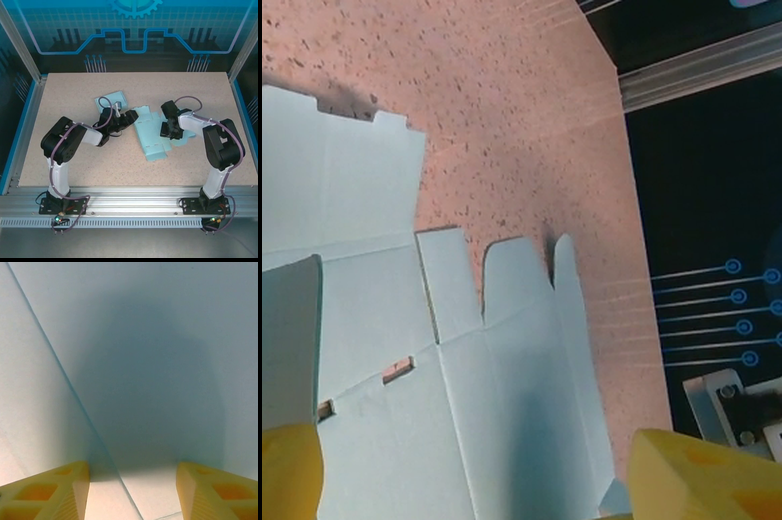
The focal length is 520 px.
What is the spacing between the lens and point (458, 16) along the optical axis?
0.282 meters

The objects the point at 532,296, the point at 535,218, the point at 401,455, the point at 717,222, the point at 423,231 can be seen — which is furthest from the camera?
the point at 717,222

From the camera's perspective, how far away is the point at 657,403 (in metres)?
0.564

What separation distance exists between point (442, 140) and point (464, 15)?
9.2 centimetres

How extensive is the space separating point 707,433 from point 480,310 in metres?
0.111

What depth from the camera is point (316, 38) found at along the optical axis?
173 mm

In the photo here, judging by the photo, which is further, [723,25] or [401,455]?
[723,25]

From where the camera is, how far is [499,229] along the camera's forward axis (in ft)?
0.922

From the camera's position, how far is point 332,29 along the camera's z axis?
18.1cm

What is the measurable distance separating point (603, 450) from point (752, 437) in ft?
0.554

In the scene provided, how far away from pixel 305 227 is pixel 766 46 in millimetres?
661

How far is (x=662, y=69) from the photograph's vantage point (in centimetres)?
69.1

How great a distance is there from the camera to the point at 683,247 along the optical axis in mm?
686

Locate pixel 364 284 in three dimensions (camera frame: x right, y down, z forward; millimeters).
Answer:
(-54, 8, 174)

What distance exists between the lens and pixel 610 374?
423 mm

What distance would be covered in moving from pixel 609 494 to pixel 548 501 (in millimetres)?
105

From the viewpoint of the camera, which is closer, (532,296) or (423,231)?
(423,231)

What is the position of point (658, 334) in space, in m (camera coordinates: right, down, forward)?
(0.172, 0.094, 0.683)

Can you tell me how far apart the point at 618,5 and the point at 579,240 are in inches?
12.08

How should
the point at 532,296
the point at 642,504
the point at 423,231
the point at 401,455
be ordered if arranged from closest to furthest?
the point at 642,504, the point at 401,455, the point at 423,231, the point at 532,296

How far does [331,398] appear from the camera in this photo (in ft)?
0.494

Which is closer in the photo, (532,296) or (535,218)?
(532,296)

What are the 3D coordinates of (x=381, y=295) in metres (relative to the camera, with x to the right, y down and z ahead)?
(-0.050, 0.012, 0.181)
